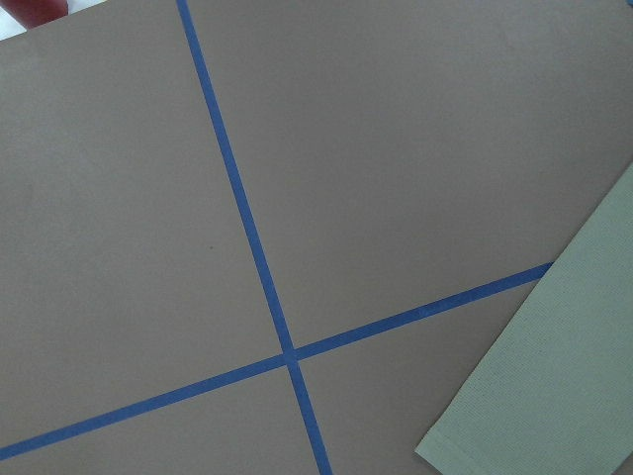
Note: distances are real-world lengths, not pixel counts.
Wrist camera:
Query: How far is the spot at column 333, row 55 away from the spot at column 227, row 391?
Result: About 32.0 cm, straight-line.
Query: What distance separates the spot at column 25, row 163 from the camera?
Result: 44.5 cm from the camera.
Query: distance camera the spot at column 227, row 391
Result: The camera is 38.9 cm from the spot at column 227, row 391.
